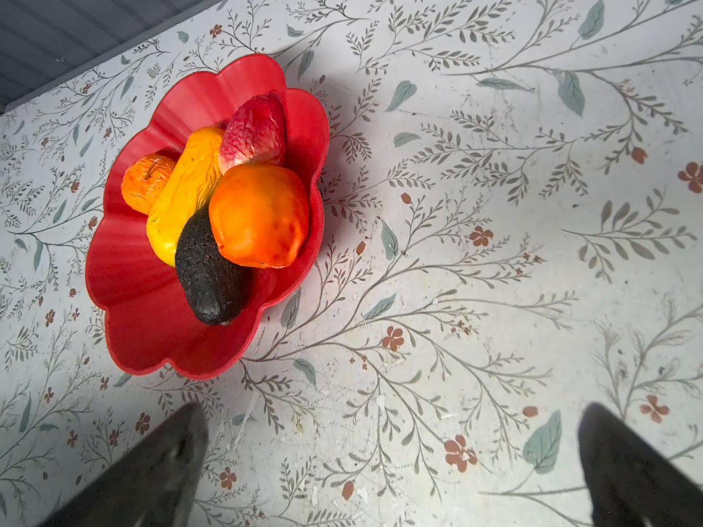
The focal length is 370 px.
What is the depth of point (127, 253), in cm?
33.8
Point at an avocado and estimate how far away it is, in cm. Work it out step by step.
Location: (215, 281)
Edge pixels: (181, 232), (238, 313)
Size in pixels = √((238 − 181)² + (313 − 232)²) = 99 px
Physical size ≈ 7.6 cm
Distance = focal length × physical size / size in pixels = 370 × 7.6 / 99 = 28.4 cm
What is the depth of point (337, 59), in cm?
36.2
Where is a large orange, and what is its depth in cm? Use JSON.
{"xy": [259, 202], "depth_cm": 26.0}
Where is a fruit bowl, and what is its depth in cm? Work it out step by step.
Location: (156, 334)
Edge pixels: (108, 348), (308, 93)
Size in pixels = √((308 − 108)² + (348 − 93)²) = 324 px
Physical size ≈ 24.2 cm
Distance = focal length × physical size / size in pixels = 370 × 24.2 / 324 = 27.6 cm
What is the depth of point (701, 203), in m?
0.219
